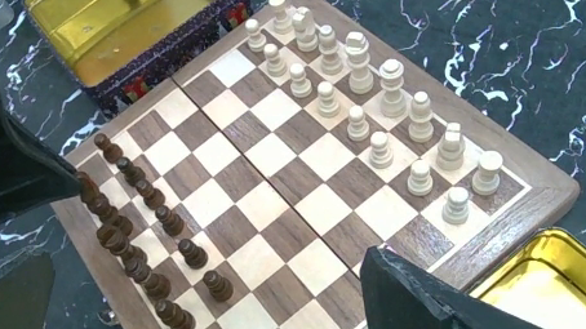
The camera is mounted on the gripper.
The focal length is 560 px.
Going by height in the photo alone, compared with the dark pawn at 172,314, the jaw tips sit higher.
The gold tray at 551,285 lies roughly 28 centimeters from the fingertips.
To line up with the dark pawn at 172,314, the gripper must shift left.
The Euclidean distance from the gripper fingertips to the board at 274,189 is 26 centimeters.
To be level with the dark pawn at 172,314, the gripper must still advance 8 centimeters.
